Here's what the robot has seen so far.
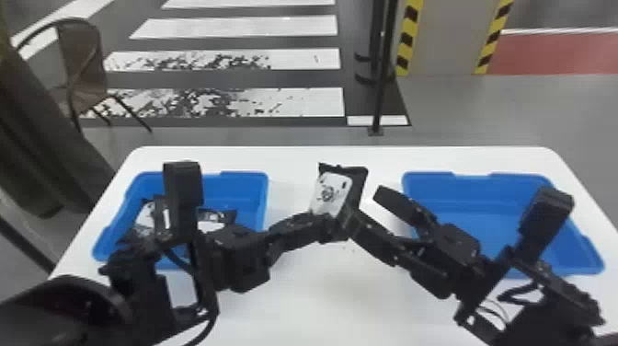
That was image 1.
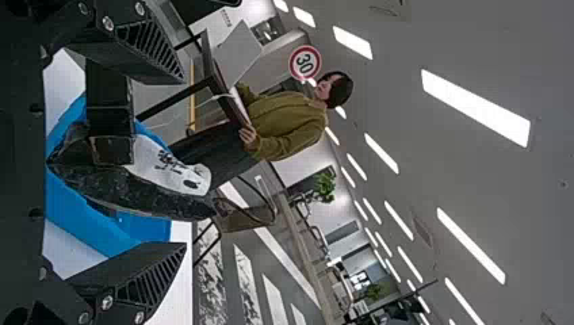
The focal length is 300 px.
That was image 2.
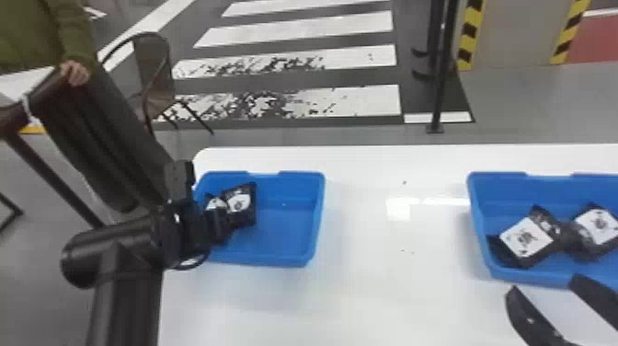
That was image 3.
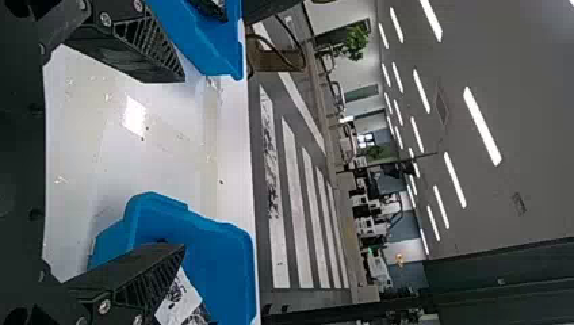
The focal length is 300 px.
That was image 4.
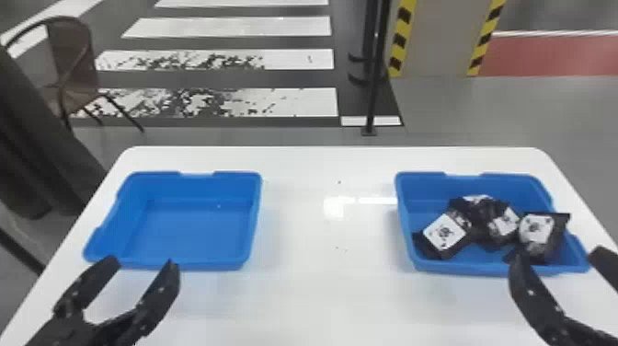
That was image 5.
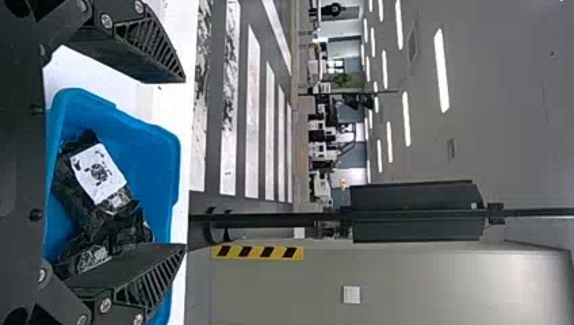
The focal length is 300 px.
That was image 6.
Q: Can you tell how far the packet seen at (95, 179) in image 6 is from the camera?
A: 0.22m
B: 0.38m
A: B: 0.38m
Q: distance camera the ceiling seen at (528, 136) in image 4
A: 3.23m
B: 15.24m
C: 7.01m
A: A: 3.23m
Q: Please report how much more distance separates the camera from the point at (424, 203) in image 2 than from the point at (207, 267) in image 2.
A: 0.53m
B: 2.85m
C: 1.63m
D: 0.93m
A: B: 2.85m
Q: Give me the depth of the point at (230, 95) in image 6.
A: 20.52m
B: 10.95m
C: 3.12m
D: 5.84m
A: C: 3.12m
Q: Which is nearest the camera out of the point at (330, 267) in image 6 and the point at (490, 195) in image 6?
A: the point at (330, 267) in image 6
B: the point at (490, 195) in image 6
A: A: the point at (330, 267) in image 6
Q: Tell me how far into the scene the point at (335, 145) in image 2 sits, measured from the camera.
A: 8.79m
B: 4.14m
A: A: 8.79m
